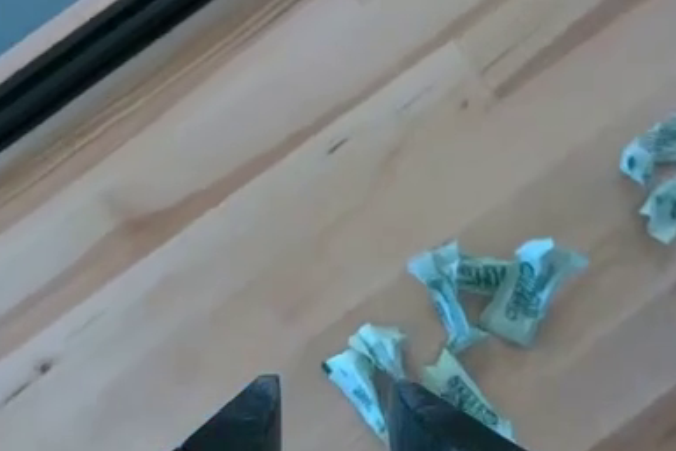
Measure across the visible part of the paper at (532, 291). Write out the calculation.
Actual size: about 5.4 cm
Edge pixels: (507, 339), (557, 248)
Size in the image = sqrt((557 - 507)^2 + (339 - 248)^2) = 104 px
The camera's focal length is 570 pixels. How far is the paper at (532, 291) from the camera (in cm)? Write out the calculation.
Depth = focal length * actual size / size in the image = 570 * 5.4 / 104 = 29.6 cm
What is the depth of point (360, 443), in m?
0.303
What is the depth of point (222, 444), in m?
0.078
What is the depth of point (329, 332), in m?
0.306
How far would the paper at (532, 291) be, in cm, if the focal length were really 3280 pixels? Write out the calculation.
Depth = focal length * actual size / size in the image = 3280 * 5.4 / 104 = 170.3 cm
